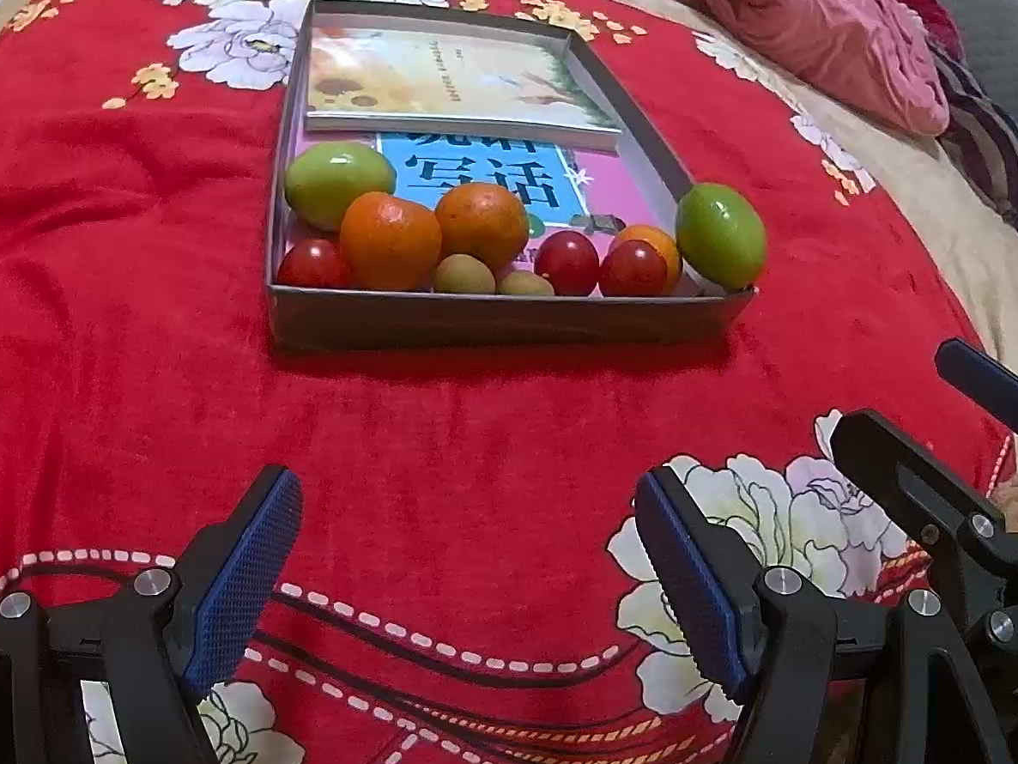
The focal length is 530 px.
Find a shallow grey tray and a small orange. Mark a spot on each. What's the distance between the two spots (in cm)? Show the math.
Shallow grey tray: at (310, 320), depth: about 19.0 cm
Small orange: at (390, 239), depth: about 19.6 cm
Gap across the image: about 4.3 cm
Depth gap = 19.6 - 19.0 = 0.6 cm
Distance = sqrt(gap across the image^2 + depth gap^2) = sqrt(4.3^2 + 0.6^2) = 4.3 cm
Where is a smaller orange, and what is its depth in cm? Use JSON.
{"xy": [663, 243], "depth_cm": 23.9}
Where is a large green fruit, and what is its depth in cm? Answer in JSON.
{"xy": [334, 172], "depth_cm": 21.3}
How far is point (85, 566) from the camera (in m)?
0.134
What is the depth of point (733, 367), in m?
0.248
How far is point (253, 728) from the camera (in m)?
0.125
